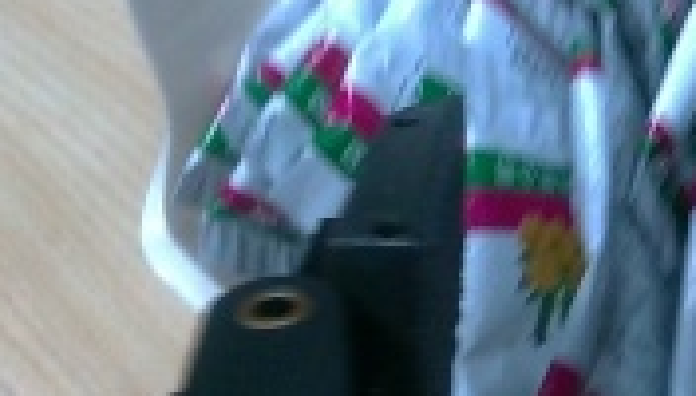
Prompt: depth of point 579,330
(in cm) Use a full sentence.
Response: In this image, the depth of point 579,330 is roughly 11.7 cm.

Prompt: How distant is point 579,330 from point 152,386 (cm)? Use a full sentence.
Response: distance from point 152,386 to point 579,330 is roughly 12.8 cm

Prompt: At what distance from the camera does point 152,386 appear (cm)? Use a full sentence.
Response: Looking through the camera, point 152,386 is about 21.6 cm away.

